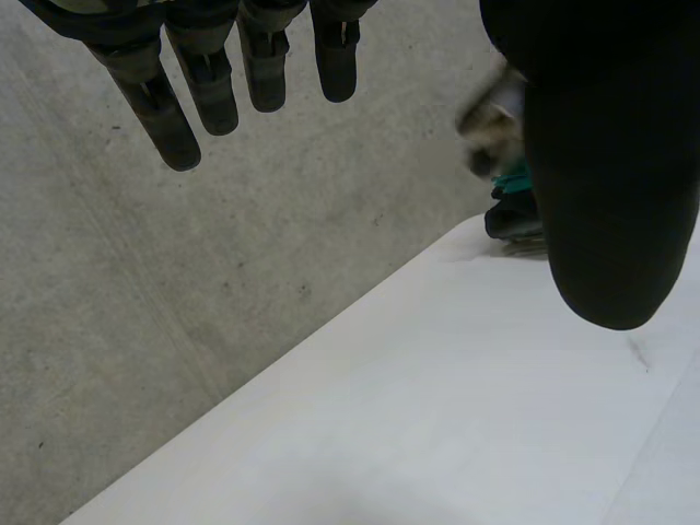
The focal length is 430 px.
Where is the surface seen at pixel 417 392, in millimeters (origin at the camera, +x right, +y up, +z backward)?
(68, -130, -441)

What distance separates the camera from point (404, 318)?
62.5 cm

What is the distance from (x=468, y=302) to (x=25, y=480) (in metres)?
0.609

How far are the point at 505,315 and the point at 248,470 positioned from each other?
1.089 ft

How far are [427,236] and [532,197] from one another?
34.4 cm

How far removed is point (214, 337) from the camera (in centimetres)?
66.8

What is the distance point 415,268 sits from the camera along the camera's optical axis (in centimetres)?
81.9

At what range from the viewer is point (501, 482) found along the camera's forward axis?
0.300 metres

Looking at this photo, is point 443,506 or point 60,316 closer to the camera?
point 443,506

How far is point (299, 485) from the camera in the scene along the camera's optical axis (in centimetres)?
39.4

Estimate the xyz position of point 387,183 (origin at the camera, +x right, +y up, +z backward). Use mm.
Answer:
(73, 165, -856)

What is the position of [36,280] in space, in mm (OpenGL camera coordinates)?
(-404, -18, -547)

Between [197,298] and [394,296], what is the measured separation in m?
0.315

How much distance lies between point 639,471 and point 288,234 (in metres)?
0.584

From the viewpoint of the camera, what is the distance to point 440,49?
94.4cm

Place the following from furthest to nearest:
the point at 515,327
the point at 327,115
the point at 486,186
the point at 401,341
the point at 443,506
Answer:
1. the point at 486,186
2. the point at 327,115
3. the point at 401,341
4. the point at 515,327
5. the point at 443,506

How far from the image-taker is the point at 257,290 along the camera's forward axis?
0.707m

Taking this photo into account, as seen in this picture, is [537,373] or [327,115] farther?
[327,115]

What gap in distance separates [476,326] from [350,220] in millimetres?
371

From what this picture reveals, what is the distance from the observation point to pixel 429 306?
24.37 inches

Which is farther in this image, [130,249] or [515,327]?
[130,249]

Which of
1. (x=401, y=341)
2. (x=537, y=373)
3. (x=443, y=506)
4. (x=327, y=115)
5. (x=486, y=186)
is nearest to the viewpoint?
(x=443, y=506)

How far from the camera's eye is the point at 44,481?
0.546 m
